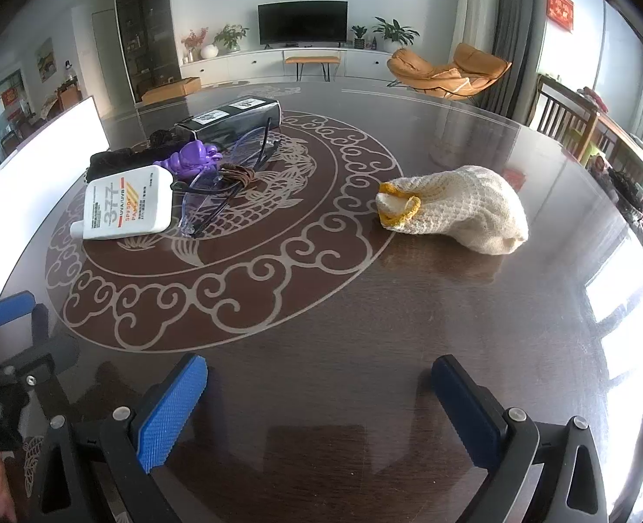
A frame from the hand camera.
Prompt: Say how far the surface at column 401, row 69 is from the dark round desk @ column 400, row 311.
Response: ~2.072m

Prompt: The dark round desk @ column 400, row 311 is how far from the camera?
Response: About 0.141m.

Prompt: Estimate the camera's range to the surface at column 322, row 303.
Response: 0.143m from the camera.

Prompt: So how far away from us is the surface at column 488, row 147 in this picture?
Response: Approximately 0.305m.

Prompt: Along the viewing direction, how far away is the surface at column 192, row 479?
Response: That's 0.080m.

Prompt: Depth of the surface at column 156, row 334 from the viewer?
Response: Its depth is about 0.128m.

Prompt: Tell me if the surface at column 195, row 168 is nearer to the camera than 0.1m. (Y/N)
Response: N

Prompt: Between the surface at column 322, row 303 and the surface at column 195, row 168, what's the distance?
Response: Looks like 0.151m.

